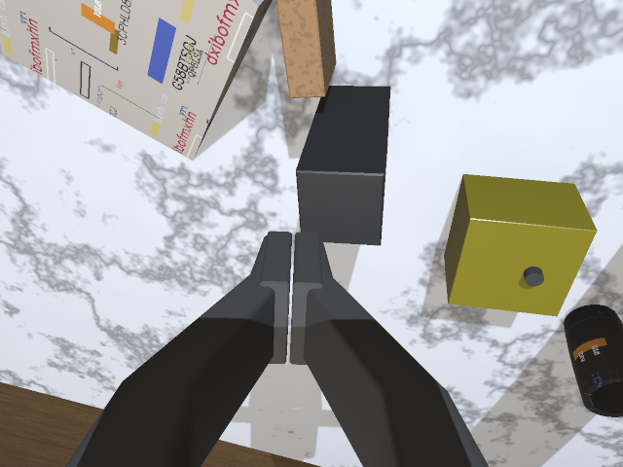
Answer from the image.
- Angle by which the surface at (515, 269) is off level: 0 deg
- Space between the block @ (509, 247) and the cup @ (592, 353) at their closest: 5.1 centimetres
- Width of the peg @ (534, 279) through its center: 1.1 centimetres
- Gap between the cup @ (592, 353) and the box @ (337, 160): 20.4 centimetres
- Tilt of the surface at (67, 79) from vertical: 68 deg
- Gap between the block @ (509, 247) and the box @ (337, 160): 5.5 centimetres
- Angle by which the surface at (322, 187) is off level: 0 deg
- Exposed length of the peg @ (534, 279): 0.6 centimetres
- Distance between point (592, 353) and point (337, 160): 25.4 centimetres
